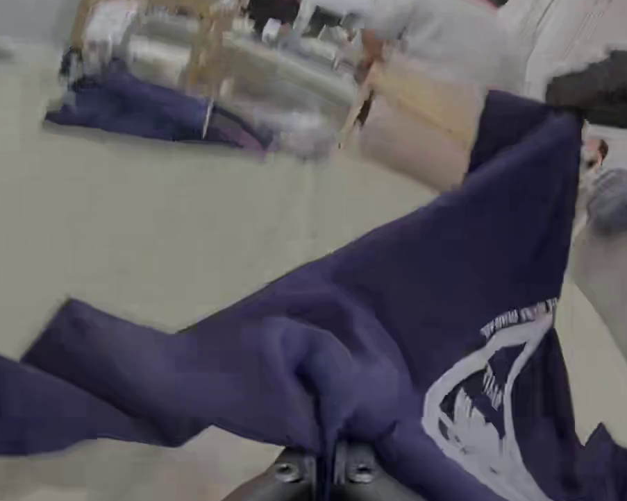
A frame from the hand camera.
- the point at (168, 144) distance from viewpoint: 0.615 meters
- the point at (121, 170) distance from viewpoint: 0.492 meters
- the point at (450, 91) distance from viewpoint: 1.121 meters
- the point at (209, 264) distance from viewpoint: 0.410 meters
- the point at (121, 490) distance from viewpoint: 0.194 meters
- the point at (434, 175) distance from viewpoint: 1.267 meters
